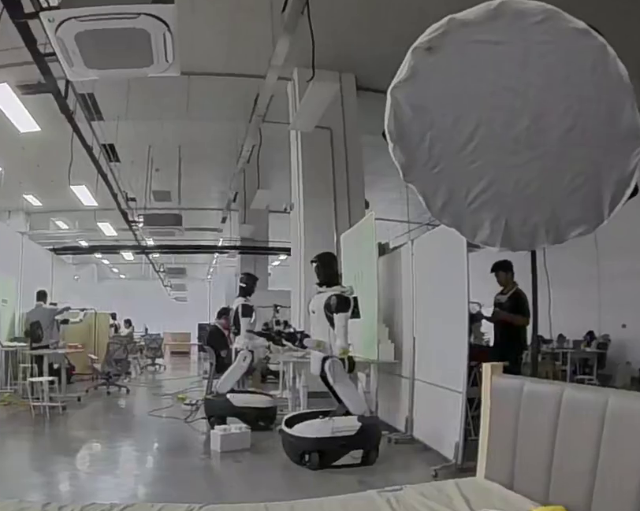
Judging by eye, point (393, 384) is 14.1 feet from the camera.
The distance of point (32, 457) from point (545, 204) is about 12.2 feet.
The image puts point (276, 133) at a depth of 26.3 feet.
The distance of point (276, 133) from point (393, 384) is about 17.3 feet.
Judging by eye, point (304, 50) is 20.6 feet from the camera.
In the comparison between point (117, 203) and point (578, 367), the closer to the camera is point (578, 367).
